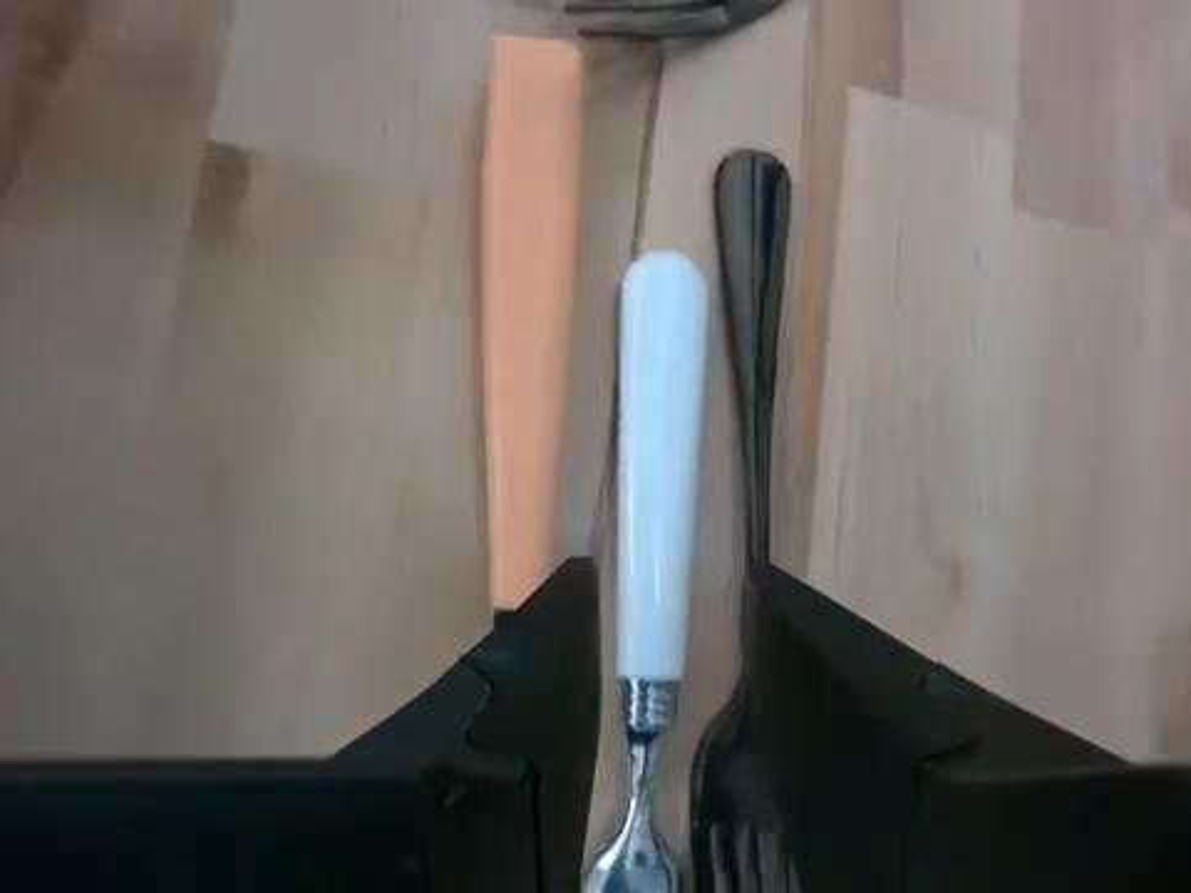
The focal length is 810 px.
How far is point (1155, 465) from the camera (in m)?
0.19
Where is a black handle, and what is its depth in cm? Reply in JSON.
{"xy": [750, 177], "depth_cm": 17.4}
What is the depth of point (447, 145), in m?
0.16
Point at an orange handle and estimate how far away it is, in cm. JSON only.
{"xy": [534, 88], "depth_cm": 16.0}
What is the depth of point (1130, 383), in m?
0.19
